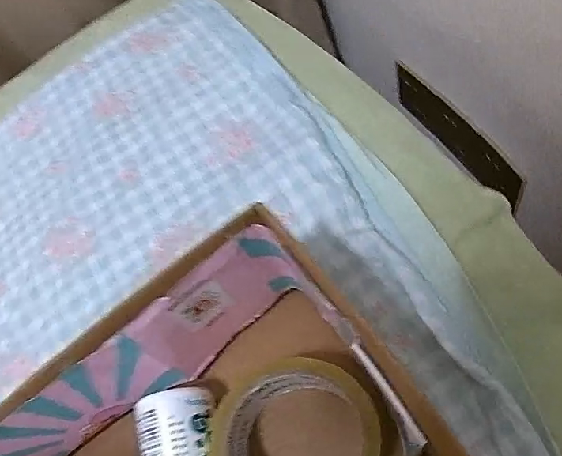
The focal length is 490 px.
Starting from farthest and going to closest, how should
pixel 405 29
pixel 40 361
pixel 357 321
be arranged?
pixel 405 29, pixel 40 361, pixel 357 321

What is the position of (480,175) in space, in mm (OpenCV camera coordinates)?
(263, -81, 608)

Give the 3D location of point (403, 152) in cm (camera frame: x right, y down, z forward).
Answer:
(9.8, -6.4, 38.4)

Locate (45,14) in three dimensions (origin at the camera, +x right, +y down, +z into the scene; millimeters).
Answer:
(-337, -352, 633)

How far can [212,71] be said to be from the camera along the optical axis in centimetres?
44.9

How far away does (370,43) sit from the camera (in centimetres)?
68.6

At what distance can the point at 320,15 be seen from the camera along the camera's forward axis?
0.738 meters

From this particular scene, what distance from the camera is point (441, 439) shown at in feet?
0.586

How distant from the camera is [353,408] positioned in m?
0.274

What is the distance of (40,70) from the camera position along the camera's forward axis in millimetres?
573

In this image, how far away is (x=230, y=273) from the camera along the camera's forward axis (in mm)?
267

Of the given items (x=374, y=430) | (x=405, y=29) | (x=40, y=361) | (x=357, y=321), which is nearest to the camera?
(x=357, y=321)

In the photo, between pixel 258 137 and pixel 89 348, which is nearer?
pixel 89 348

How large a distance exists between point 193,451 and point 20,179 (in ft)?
1.182

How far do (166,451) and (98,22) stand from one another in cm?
58.6

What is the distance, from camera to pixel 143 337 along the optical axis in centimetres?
25.4

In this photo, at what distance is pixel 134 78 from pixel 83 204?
0.153 meters

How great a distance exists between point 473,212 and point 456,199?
0.017 metres

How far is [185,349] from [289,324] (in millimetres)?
70

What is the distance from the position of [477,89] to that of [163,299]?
1.446ft

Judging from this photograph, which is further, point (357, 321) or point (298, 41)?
point (298, 41)

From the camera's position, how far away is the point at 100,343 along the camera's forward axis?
242mm

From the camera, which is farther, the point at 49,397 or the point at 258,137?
the point at 258,137
